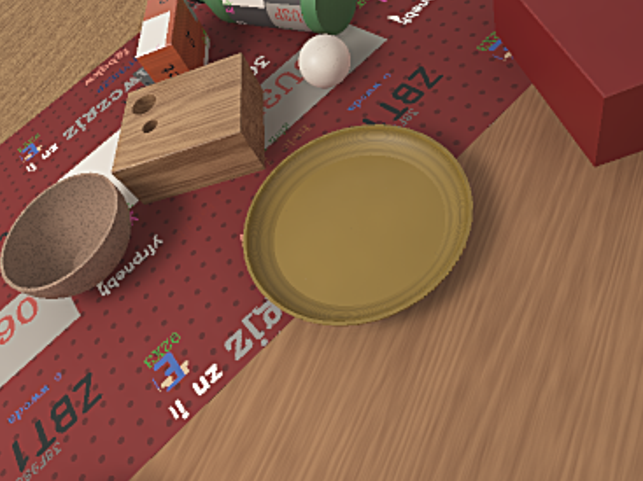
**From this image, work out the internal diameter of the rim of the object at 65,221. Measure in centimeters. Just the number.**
9.2

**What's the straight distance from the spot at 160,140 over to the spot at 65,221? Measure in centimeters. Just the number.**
10.5

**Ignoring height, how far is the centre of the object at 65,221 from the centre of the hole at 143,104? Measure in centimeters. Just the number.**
11.8

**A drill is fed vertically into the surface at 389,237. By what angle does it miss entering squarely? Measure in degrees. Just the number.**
0

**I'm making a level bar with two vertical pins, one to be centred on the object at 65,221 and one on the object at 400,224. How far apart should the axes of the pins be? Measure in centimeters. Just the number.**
20.2

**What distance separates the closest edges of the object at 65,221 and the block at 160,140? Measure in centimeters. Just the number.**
0.5

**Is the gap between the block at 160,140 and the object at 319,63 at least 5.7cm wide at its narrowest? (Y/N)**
N.

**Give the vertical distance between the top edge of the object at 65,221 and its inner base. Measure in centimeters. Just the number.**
4.2

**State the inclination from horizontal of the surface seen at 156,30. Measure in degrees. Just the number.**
0

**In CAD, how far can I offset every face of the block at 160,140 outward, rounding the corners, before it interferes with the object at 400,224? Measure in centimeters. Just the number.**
2.1

